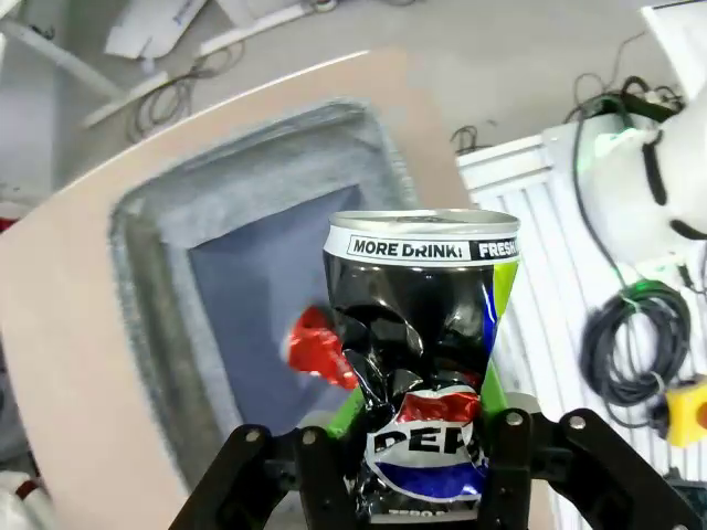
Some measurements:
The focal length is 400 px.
Seen from the camera, point 186,464 lies at a depth of 26 cm.
Of point 104,165 and the Can basket at pixel 155,287, the more remote from the camera is point 104,165.
Weighing point 415,421 against point 82,92 for camera distance, the nearer is point 415,421.
Between point 476,91 and point 211,133, the lens is nearest to point 211,133.
The camera is separated from point 393,311 by 10 cm.
